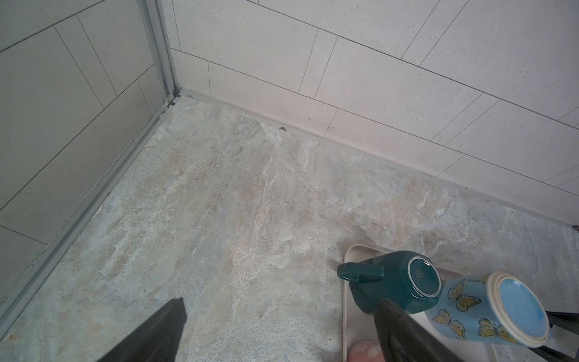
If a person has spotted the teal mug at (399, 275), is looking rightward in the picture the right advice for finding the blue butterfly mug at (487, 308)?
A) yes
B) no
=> A) yes
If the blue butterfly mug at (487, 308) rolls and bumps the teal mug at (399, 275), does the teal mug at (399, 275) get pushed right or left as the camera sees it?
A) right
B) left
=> B) left
